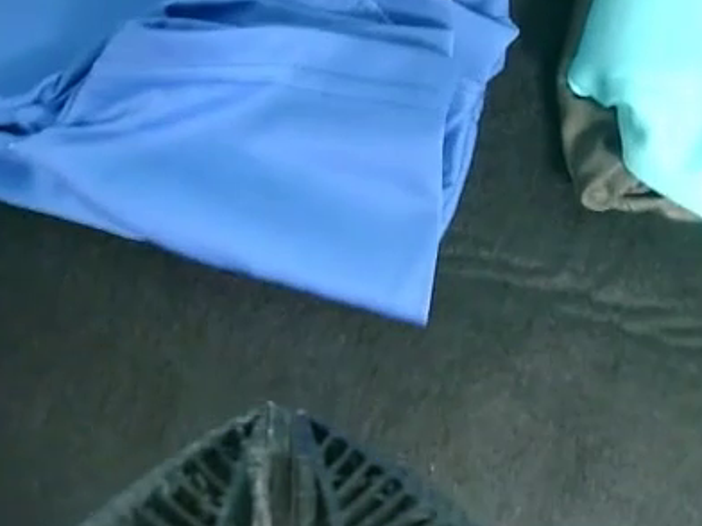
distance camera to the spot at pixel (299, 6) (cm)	25.6
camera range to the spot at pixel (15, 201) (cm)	24.7
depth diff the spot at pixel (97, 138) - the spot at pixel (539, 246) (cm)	-3.9
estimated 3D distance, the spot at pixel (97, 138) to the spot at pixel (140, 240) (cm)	4.0
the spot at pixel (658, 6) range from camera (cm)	23.6
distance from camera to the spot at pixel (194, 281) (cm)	26.9
